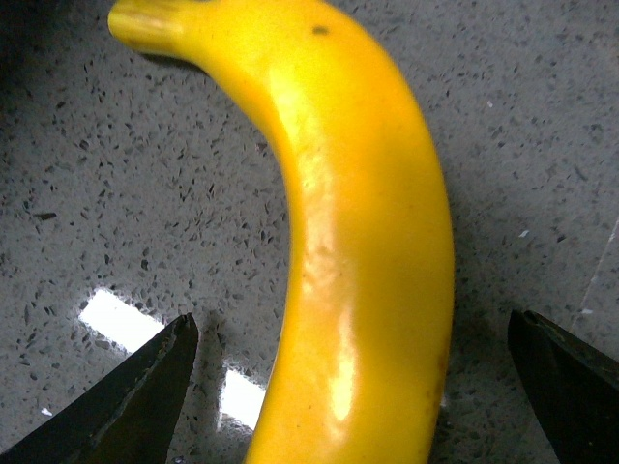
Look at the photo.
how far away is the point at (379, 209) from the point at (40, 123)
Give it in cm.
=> 11.9 centimetres or so.
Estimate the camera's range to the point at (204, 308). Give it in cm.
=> That's 11.4 centimetres.
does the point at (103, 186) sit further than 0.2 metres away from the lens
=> no
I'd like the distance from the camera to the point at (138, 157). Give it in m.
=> 0.125 metres.
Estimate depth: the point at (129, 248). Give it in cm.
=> 11.8 centimetres from the camera.
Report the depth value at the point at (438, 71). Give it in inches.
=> Roughly 5.2 inches from the viewpoint.
